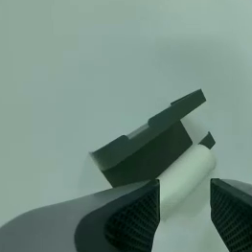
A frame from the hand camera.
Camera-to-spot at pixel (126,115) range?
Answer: Approximately 24.7 cm
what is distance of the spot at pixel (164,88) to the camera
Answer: Approximately 27.6 cm
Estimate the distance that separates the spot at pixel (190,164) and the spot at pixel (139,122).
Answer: Approximately 11.1 cm
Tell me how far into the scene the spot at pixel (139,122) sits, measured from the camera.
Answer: Approximately 25.1 cm
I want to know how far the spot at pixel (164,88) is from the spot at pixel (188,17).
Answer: Approximately 27.6 cm
